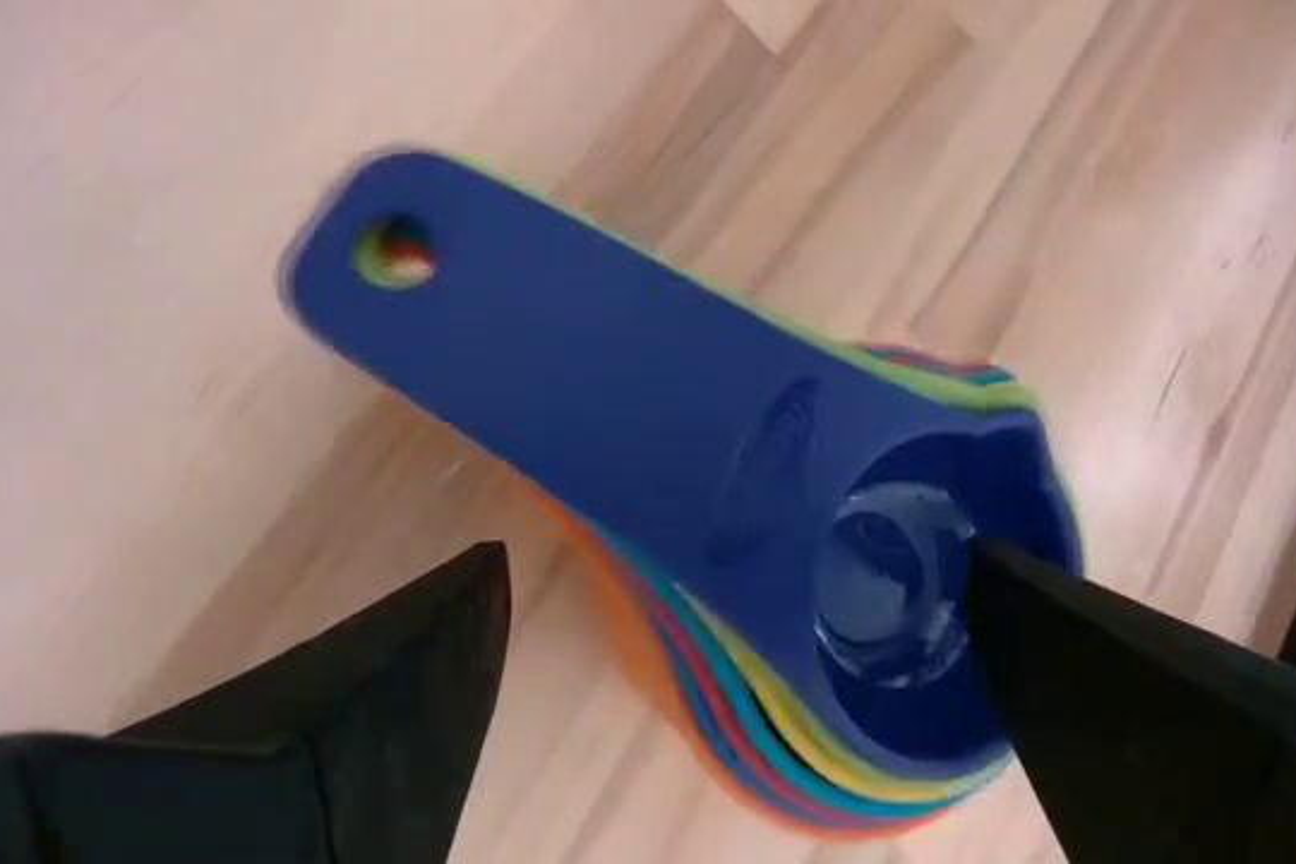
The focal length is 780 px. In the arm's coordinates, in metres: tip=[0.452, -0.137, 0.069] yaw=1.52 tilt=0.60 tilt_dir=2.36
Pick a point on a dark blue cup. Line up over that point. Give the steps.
Dark blue cup: at (704, 457)
Going straight down, the gripper lands at: (748, 569)
Error right in the image: about -0.010 m
Error up in the image: about 0.015 m
Image right, in the arm's axes = (cos(yaw), sin(yaw)) = (cos(1.52), sin(1.52)) = (0.051, 0.999)
Image up, in the arm's axes = (-sin(yaw), cos(yaw)) = (-0.999, 0.051)
Move = error right * image right + error up * image up = -0.010 * (0.051, 0.999) + 0.015 * (-0.999, 0.051) = (-0.015, -0.009) m
Goal = tip + move = (0.452, -0.137) + (-0.015, -0.009) = (0.437, -0.146) m
Distance to move = sqrt((-0.015)^2 + (-0.009)^2) = 0.017 m
Lined up to begin with (within 0.02 m)? 0.017 < 0.02, so yes
